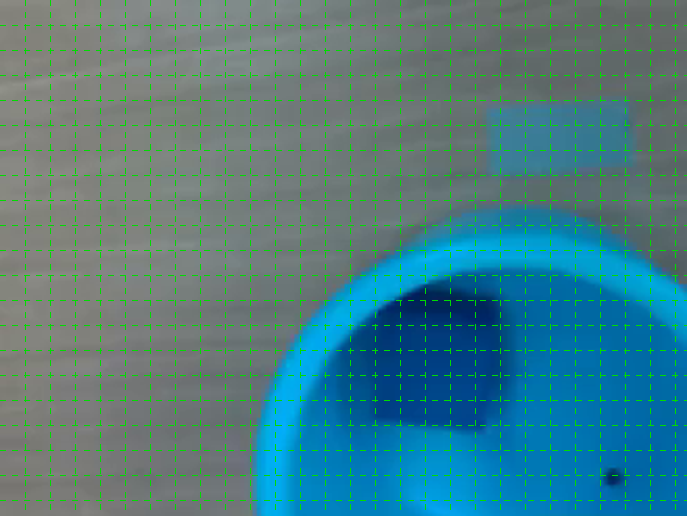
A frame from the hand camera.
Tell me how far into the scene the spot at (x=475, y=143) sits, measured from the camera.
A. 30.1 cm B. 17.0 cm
A
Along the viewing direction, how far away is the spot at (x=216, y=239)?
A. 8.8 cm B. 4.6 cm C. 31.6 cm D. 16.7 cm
C
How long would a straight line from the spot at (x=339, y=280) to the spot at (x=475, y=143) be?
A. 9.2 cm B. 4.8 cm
B
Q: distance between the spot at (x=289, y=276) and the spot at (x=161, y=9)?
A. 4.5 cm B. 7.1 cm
B
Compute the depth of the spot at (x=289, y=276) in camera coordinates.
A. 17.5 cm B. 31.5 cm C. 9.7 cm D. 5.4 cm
B
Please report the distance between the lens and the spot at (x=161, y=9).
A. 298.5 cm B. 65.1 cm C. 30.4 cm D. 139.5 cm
C
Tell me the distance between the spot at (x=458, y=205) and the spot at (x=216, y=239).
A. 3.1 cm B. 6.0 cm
B
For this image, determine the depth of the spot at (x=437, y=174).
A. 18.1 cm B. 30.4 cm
B
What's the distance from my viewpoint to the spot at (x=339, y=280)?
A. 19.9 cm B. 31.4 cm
B
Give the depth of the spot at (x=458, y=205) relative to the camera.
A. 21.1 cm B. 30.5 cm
B
